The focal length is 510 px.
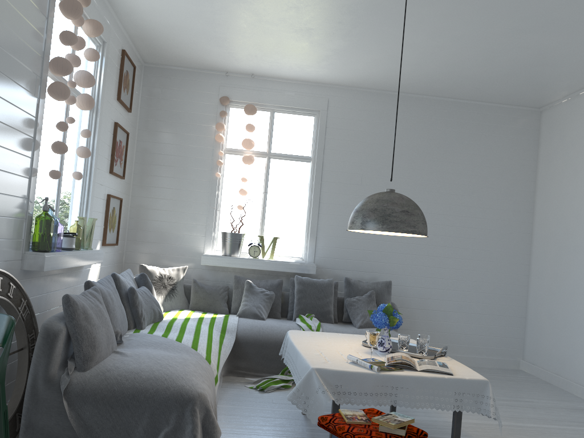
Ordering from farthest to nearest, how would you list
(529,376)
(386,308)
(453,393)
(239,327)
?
(529,376) → (239,327) → (386,308) → (453,393)

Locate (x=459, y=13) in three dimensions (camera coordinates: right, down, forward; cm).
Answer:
(153, -196, 462)

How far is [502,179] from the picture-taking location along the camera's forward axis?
712 centimetres

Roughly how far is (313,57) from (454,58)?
1.61 metres

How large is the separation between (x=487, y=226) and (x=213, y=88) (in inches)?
167

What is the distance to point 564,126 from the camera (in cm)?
660

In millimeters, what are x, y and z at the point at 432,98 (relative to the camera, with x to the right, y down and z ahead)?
(1955, -1805, 7062)

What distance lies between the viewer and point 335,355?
3.49 m

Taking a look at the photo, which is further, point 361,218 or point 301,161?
point 301,161

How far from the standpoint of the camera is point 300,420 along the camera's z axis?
4.19 metres

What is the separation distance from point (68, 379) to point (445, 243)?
5.28m

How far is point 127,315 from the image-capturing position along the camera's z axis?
15.4ft

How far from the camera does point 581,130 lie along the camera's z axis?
6.24 metres

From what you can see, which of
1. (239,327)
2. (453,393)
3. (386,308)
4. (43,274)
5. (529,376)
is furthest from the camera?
(529,376)

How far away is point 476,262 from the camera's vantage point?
7.06 m

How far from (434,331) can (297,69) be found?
3.97 meters

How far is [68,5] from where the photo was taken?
12.6 feet

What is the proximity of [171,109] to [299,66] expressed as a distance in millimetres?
1802

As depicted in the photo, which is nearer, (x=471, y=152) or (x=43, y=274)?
(x=43, y=274)

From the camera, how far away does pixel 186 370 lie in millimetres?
3498

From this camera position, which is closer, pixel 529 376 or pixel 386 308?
pixel 386 308

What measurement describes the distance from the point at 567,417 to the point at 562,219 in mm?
2595

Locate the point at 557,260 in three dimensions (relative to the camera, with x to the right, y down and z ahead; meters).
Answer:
(3.40, 0.41, 6.48)
